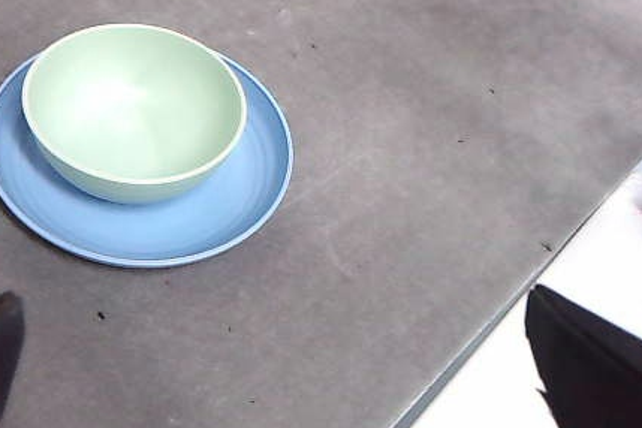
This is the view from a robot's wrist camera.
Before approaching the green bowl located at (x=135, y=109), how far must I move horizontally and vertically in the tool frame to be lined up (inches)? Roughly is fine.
Aligning the claw with the green bowl located at (x=135, y=109) in the gripper frame takes 4 in left and 3 in down.
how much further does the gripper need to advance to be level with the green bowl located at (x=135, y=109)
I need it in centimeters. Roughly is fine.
The green bowl located at (x=135, y=109) is 36 cm ahead.
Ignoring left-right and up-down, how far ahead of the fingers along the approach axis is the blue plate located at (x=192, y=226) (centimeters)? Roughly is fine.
29 cm or so.
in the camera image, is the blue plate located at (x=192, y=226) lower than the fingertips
No.
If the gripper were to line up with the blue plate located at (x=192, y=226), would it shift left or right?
It's left for the blue plate located at (x=192, y=226).
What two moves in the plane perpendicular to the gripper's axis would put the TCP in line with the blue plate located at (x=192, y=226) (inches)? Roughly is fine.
In gripper coordinates, pointing the fingers straight at the blue plate located at (x=192, y=226) calls for a shift of 2 in left and 5 in down.
